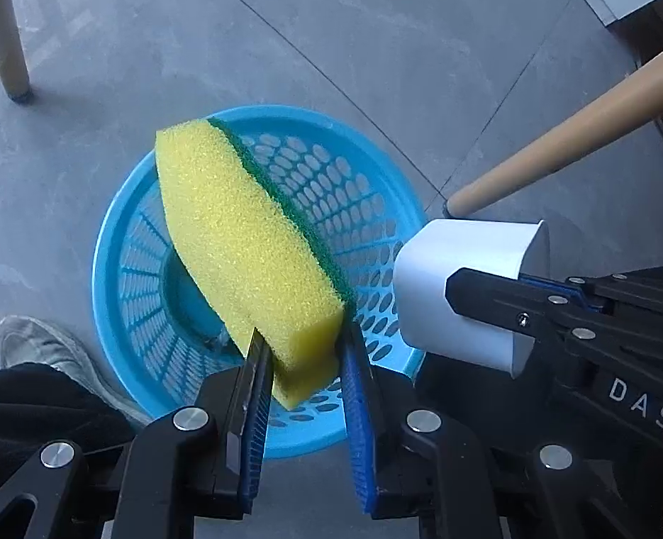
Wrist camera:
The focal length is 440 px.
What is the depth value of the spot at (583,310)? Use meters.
Depth: 0.127 m.

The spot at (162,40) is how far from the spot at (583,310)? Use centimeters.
Around 61.0 cm.

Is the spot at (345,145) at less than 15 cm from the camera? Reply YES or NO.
NO.

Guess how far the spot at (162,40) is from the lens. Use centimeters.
Depth: 52.2 cm.

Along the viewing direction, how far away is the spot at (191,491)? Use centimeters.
6.8 cm from the camera.

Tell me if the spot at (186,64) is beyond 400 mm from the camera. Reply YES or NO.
YES.

